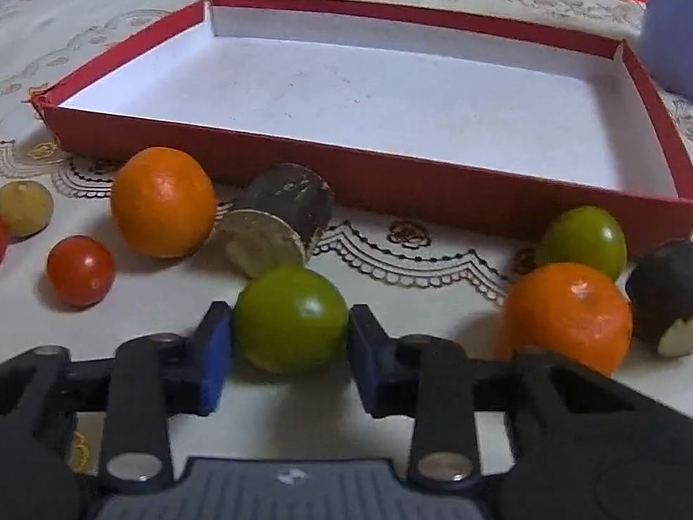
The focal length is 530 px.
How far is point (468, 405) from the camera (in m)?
0.072
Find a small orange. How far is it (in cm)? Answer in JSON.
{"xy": [566, 307], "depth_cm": 13.6}
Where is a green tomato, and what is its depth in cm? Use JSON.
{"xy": [290, 317], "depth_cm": 13.3}
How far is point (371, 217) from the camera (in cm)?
22.2
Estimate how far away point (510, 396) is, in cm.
8.5
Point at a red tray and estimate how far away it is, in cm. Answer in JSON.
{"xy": [472, 121], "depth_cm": 28.3}
